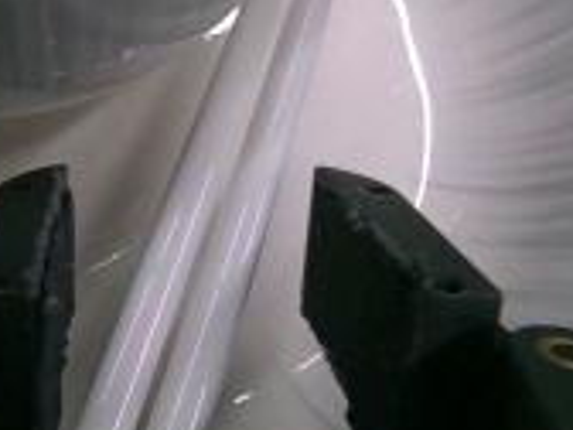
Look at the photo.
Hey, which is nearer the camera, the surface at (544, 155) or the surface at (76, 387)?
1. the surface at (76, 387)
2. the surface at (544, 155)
1.
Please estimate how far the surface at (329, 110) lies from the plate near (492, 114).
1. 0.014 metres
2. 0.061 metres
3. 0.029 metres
3.
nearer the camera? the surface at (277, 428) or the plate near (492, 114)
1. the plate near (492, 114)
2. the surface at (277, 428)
2.
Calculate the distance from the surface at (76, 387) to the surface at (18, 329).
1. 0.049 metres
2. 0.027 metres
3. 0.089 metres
1.
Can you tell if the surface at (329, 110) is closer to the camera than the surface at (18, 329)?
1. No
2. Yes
1.
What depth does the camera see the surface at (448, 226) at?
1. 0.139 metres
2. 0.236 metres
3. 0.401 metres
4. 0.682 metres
1.
